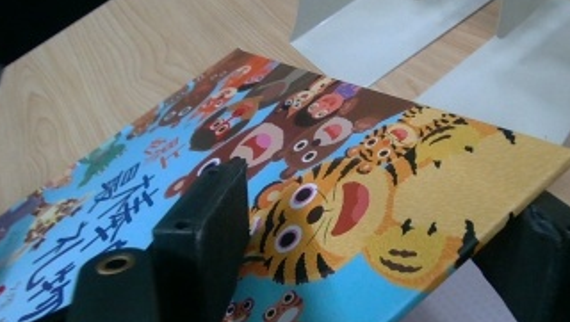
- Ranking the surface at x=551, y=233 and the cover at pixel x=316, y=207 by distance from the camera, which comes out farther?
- The cover at pixel x=316, y=207
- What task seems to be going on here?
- The gripper seems to be picking up or placing an illustrated book above a wooden surface.
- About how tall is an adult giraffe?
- About 4.5 to 5.5 metres.
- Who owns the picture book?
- The photo doesn't show who owns the book, so I can't tell.
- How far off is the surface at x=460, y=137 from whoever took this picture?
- ~3.8 inches
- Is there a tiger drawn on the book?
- Yes, a tiger with its mouth open is drawn on it.
